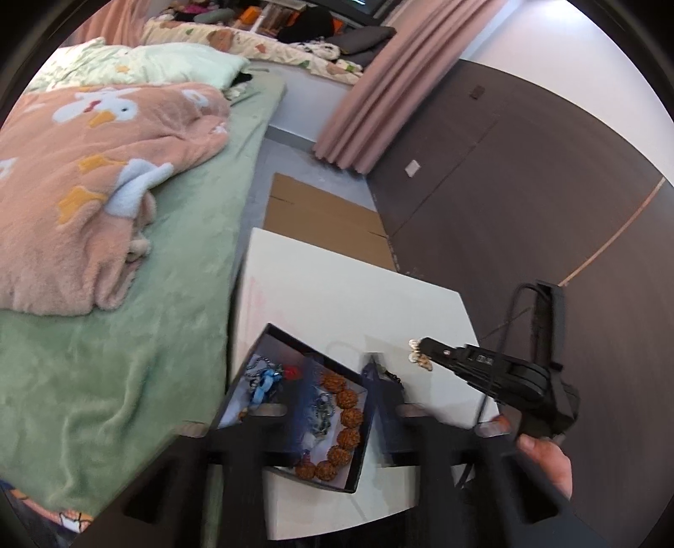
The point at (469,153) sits 0.957 m from the camera.
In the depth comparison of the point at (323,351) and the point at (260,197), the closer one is the point at (323,351).
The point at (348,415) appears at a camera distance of 0.196 m.
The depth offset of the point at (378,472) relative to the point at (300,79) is -0.926 m.
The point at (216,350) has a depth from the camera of 0.227 m.
